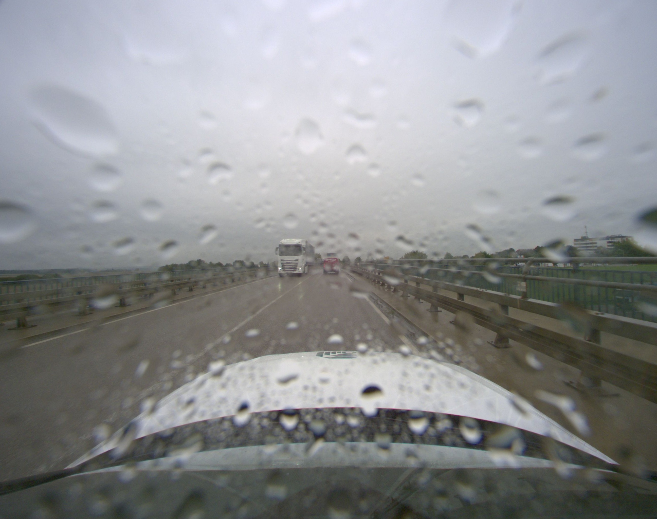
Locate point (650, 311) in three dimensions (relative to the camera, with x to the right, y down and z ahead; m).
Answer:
(5.28, 0.88, 4.09)

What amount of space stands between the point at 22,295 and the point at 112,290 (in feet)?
6.76

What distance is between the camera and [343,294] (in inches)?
411

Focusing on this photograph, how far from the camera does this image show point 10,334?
510 centimetres

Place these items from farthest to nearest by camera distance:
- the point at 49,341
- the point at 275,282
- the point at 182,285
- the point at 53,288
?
the point at 275,282 → the point at 182,285 → the point at 53,288 → the point at 49,341

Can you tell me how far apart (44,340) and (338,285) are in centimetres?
1127

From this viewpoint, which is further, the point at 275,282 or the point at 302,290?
the point at 275,282

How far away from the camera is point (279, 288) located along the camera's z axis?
13.3 metres

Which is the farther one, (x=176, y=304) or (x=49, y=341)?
(x=176, y=304)

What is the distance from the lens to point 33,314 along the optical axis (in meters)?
5.61

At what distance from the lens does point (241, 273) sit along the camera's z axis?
18.6 meters

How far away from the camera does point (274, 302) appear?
8.86 metres

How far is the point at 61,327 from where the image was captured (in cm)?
571

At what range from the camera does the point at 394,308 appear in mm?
7108

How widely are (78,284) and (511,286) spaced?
1331 centimetres

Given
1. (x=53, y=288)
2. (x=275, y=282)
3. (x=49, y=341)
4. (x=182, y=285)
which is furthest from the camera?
(x=275, y=282)

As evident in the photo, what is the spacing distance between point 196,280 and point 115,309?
4778 millimetres

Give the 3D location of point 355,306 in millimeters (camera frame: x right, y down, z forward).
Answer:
(717, 1546, 7984)

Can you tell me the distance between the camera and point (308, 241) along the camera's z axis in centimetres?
3081

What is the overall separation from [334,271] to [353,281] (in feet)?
35.5

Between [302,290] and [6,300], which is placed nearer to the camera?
[6,300]

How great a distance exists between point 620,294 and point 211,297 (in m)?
11.9

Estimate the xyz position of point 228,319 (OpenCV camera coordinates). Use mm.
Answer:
(-2675, 1538, 6278)
